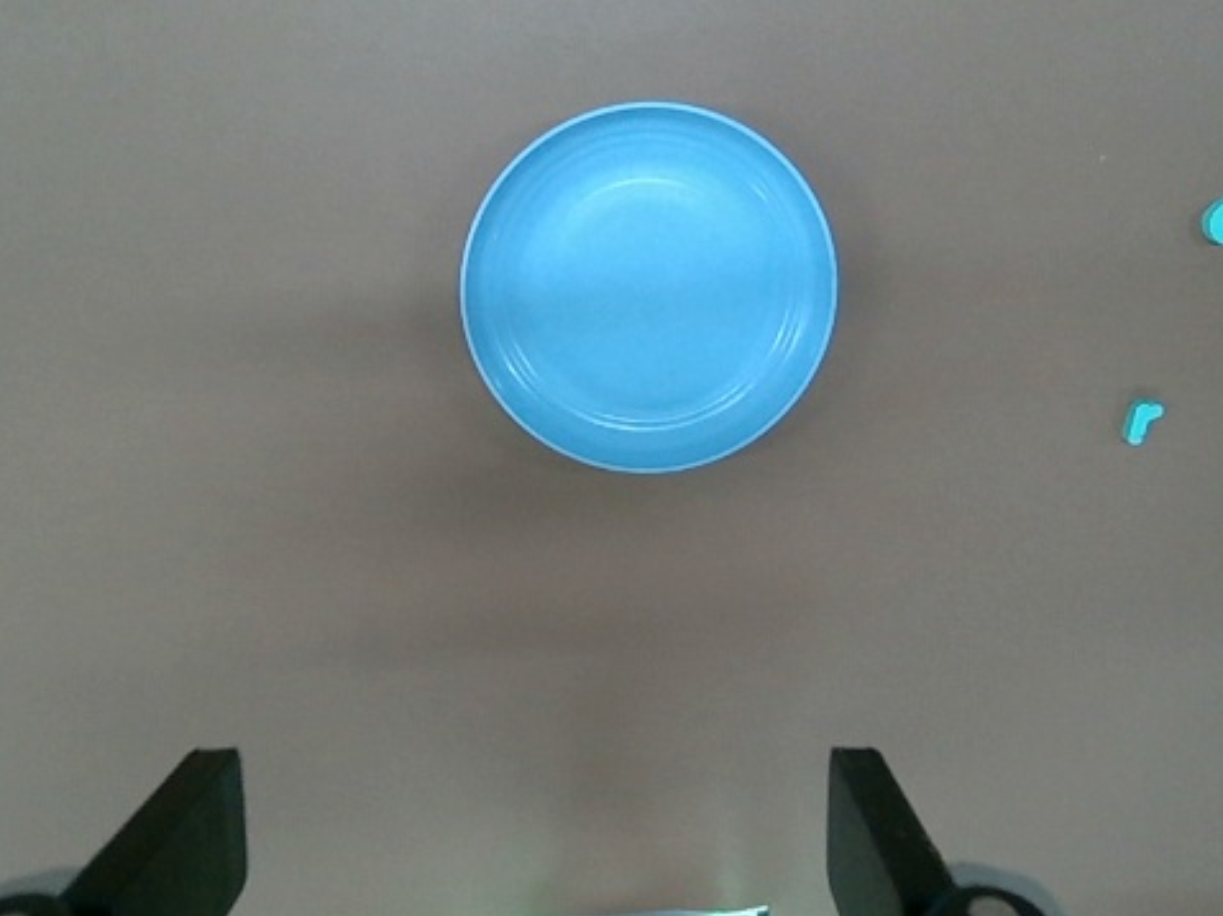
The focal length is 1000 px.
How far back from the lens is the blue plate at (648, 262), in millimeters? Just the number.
536
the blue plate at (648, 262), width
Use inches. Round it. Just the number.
8
